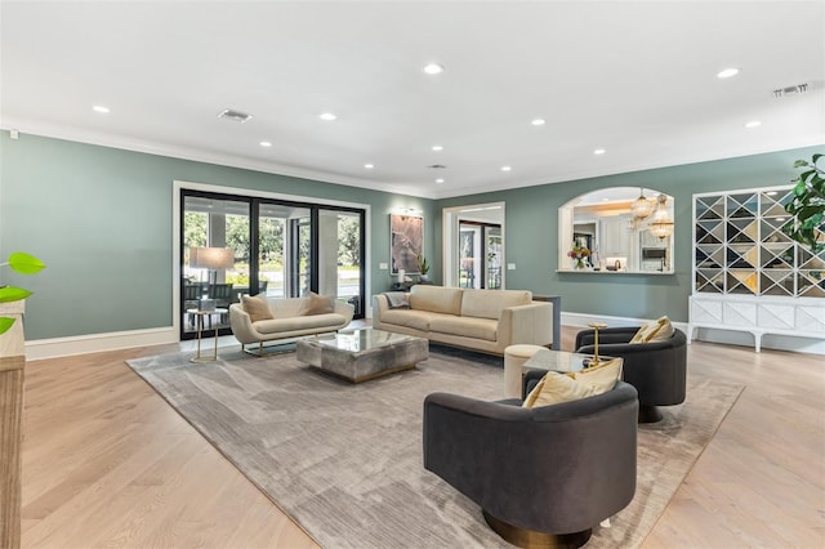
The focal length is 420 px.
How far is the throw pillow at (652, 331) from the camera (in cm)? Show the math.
Endpoints: (629, 342), (673, 326)
Actual span: about 35.2 cm
Apparent span = sqrt((673 - 629)^2 + (342 - 326)^2) = 47 px
Distance = focal length * actual span / apparent span = 420 * 35.2 / 47 = 314.6 cm
